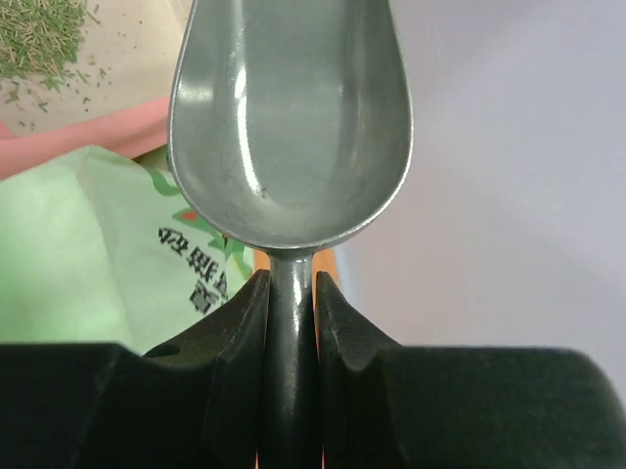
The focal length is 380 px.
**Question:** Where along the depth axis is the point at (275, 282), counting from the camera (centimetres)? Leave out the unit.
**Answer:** 12.2

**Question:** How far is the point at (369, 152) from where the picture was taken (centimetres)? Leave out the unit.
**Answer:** 14.7

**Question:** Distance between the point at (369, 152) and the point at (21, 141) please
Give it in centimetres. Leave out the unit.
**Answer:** 24.8

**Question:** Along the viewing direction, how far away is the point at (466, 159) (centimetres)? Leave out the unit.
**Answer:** 56.2

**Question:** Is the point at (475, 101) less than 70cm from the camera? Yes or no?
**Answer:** Yes

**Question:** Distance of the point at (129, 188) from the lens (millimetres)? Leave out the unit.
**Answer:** 280

